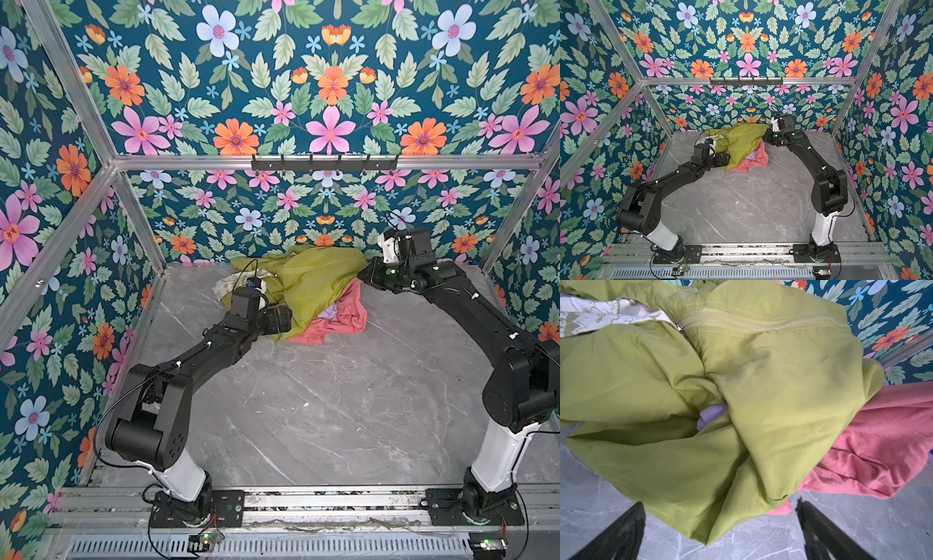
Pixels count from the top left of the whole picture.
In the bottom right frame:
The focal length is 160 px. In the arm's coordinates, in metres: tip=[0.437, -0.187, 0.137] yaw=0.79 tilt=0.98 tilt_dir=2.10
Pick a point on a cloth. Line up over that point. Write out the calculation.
Cloth: at (884, 444)
Spot straight below the gripper: (704, 511)
Offset right in the image ~ 0.203 m
Offset up in the image ~ 0.061 m
Image right, in the arm's axes = (cos(yaw), sin(yaw)) = (cos(0.79), sin(0.79)) = (0.704, 0.710)
Image up, in the arm's axes = (-sin(yaw), cos(yaw)) = (-0.710, 0.704)
Move = offset right * image right + offset up * image up = 0.203 * (0.704, 0.710) + 0.061 * (-0.710, 0.704) = (0.100, 0.187) m
Target = tip + move = (0.437, -0.187) + (0.100, 0.187) = (0.537, 0.000) m
Distance to move = sqrt(0.100**2 + 0.187**2) = 0.212 m
Lined up to begin with (within 0.02 m)? 0.212 >= 0.02, so no
